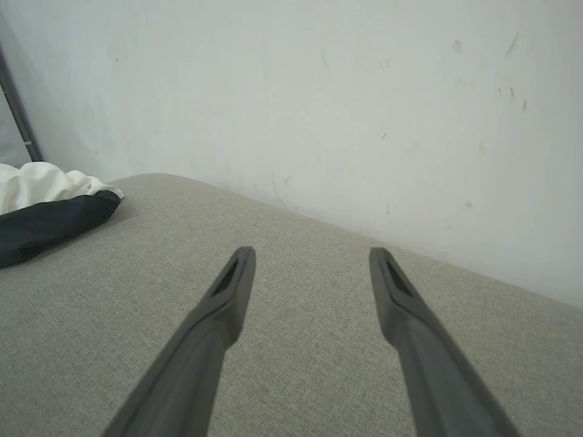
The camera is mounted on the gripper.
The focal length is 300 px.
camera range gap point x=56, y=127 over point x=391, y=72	832 millimeters
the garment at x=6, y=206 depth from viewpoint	402 millimeters
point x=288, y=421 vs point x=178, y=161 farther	Point x=178, y=161
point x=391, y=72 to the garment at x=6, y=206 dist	556 millimeters
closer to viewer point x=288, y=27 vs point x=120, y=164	Point x=288, y=27
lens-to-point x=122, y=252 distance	383 millimeters
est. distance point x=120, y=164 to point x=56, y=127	465 millimeters
